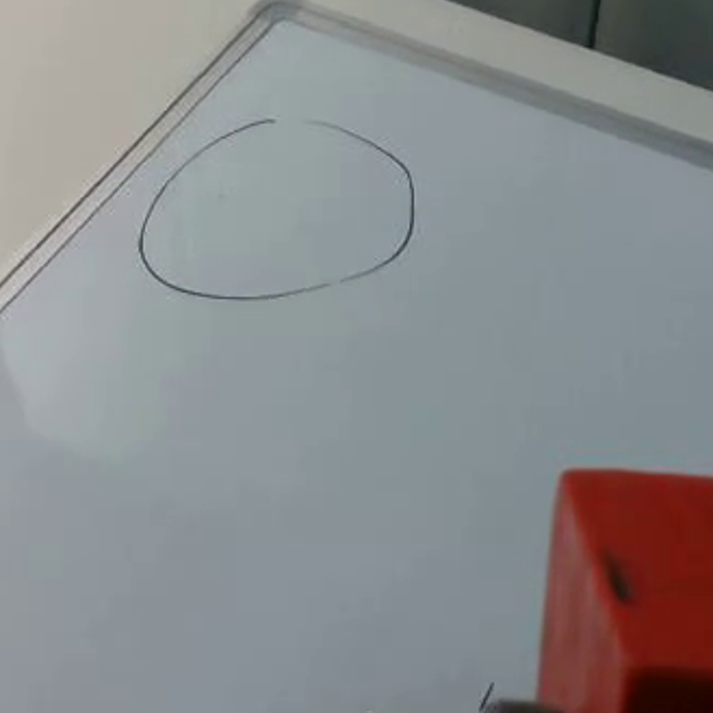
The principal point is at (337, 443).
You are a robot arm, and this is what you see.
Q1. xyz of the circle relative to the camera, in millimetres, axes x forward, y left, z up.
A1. (643, 29, 114)

